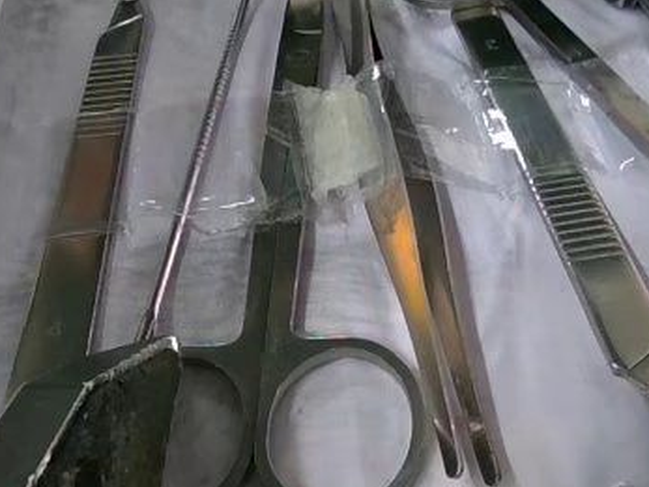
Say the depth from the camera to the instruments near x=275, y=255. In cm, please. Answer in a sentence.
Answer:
The instruments near x=275, y=255 lies at roughly 11.3 cm from the camera.
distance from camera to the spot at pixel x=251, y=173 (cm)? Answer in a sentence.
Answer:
The range from the camera to the spot at pixel x=251, y=173 is 12.7 cm.
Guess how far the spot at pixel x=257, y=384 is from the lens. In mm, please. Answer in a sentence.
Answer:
The depth of the spot at pixel x=257, y=384 is 99 mm.
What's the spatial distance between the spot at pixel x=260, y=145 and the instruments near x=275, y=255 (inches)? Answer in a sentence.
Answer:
A straight line from the spot at pixel x=260, y=145 to the instruments near x=275, y=255 would be 1.0 in long.
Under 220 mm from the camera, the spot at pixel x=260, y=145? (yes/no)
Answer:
Yes.
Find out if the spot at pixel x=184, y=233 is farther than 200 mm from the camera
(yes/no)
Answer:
No.
